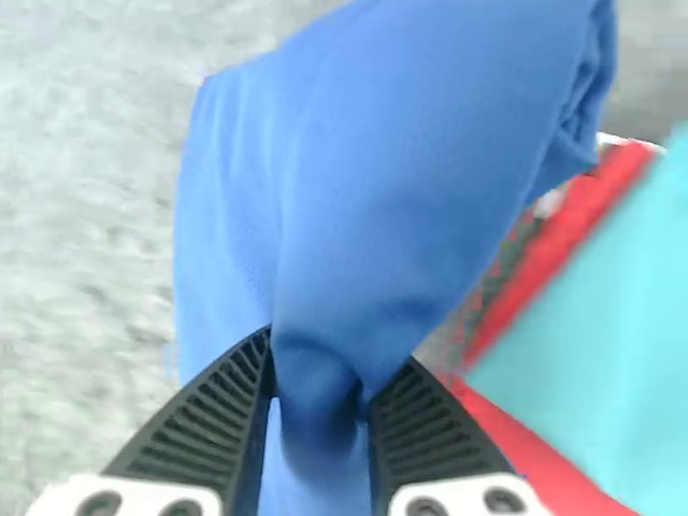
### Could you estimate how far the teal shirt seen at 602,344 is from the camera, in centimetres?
It's roughly 20.0 cm from the lens.

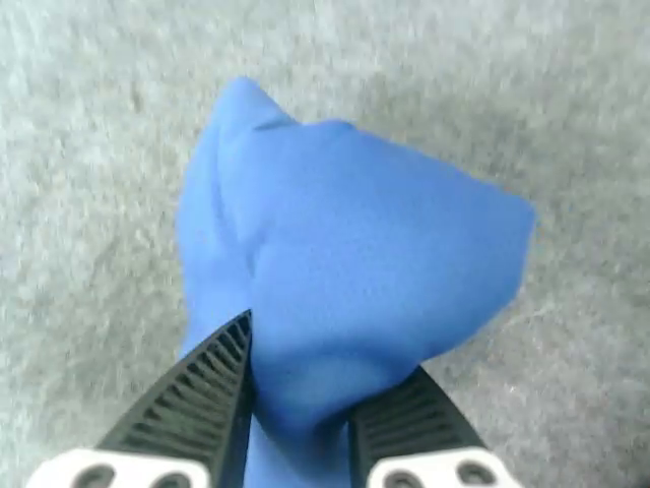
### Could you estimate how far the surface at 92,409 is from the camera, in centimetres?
It's roughly 29.1 cm from the lens.

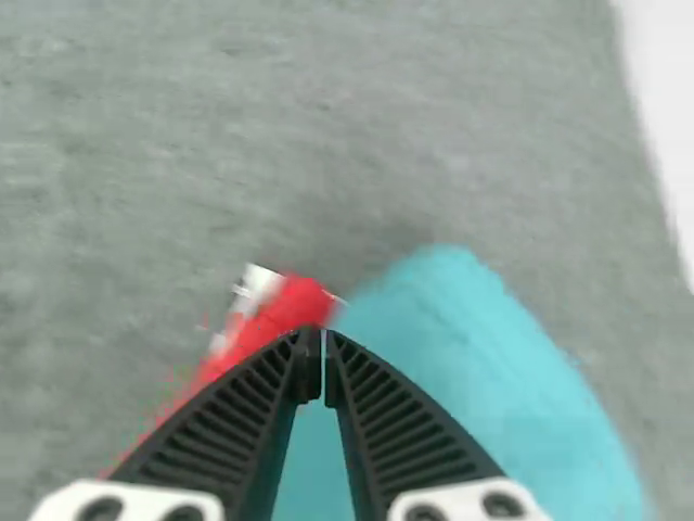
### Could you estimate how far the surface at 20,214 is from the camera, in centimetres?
It's roughly 19.6 cm from the lens.

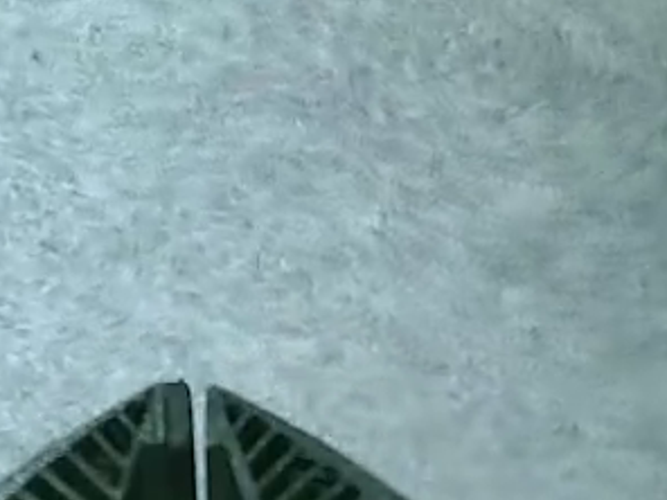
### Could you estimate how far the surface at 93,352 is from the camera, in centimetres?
It's roughly 34.0 cm from the lens.

